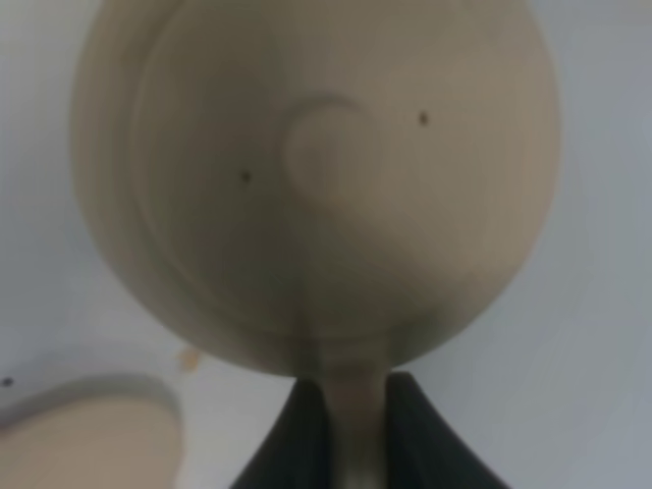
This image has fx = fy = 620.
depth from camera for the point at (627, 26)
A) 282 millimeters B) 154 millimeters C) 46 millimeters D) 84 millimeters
A
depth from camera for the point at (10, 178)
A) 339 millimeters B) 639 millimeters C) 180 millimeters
C
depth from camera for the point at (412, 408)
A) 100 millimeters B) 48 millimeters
A
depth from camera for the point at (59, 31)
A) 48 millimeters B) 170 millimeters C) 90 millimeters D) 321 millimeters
B
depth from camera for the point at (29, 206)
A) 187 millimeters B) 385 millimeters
A
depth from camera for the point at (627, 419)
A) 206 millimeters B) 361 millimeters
B
